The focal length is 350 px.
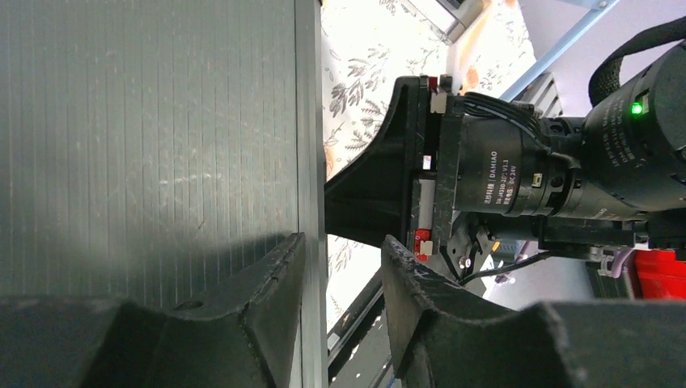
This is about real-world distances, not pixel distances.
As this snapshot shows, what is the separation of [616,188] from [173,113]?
0.586ft

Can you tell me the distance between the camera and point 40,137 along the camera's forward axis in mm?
100

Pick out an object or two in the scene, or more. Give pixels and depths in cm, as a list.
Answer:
- ribbed lid (146,121): 11.9 cm

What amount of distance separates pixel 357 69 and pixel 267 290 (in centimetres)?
26.5

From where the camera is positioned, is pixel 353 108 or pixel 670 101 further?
pixel 353 108

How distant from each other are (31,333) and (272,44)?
0.469 ft

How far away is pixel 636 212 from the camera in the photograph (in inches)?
6.95

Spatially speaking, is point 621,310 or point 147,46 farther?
point 147,46

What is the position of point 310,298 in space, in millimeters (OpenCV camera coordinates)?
(-16, 46, 157)

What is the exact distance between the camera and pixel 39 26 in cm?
10.2

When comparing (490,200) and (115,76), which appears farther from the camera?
(490,200)

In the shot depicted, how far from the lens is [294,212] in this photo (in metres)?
0.156

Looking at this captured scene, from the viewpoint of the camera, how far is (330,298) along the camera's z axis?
28.6cm

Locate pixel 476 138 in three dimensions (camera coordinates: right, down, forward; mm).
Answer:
(69, -31, 181)

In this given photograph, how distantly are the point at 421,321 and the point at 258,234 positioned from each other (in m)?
0.092

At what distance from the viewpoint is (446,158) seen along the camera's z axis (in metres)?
0.173

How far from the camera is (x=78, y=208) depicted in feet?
0.341

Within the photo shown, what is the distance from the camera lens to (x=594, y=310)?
3.3 centimetres
